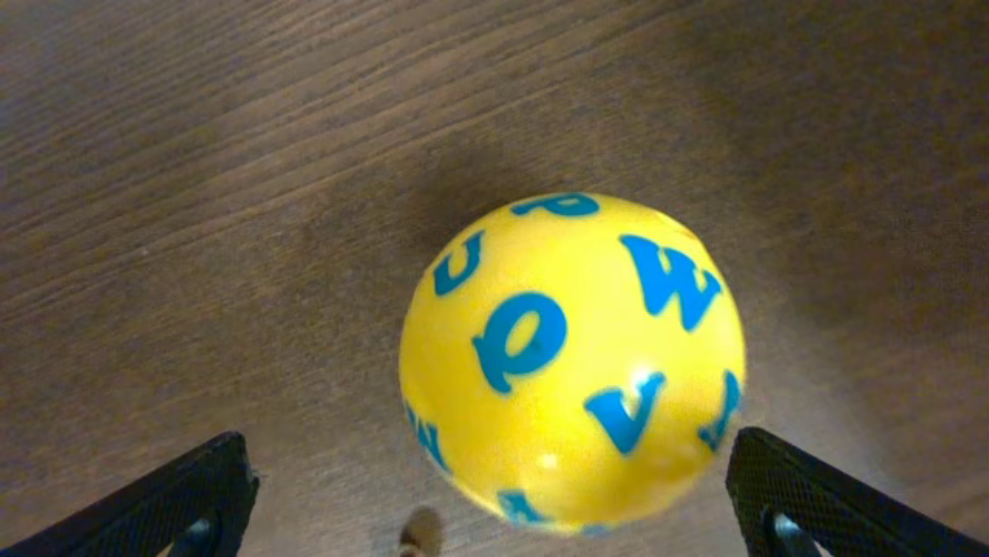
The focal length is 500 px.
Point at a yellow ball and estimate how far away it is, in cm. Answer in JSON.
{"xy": [572, 373], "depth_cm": 7.4}
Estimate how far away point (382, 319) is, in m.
0.148
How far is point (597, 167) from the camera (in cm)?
13.8
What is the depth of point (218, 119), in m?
0.160
